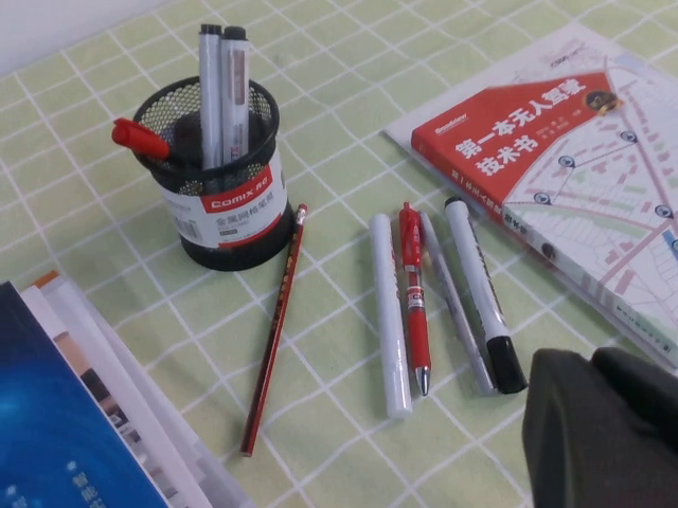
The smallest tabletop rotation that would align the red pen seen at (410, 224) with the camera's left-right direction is 90 deg.
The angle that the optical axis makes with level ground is 53 deg.
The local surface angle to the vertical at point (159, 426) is 51 deg.
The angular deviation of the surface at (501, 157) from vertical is 89 deg.
